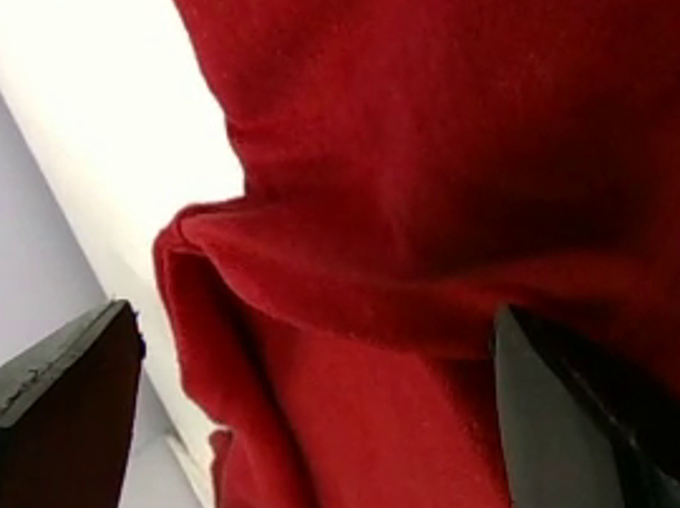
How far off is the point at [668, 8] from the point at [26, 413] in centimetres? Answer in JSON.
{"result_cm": 7.3}

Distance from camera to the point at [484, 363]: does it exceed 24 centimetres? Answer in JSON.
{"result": false}

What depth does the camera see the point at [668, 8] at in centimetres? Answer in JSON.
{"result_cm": 9.0}

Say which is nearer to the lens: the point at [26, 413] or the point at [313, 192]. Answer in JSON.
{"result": "point at [26, 413]"}

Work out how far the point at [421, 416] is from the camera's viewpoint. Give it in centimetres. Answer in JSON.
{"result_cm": 18.9}

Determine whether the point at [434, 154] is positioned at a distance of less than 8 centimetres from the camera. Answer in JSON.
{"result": false}

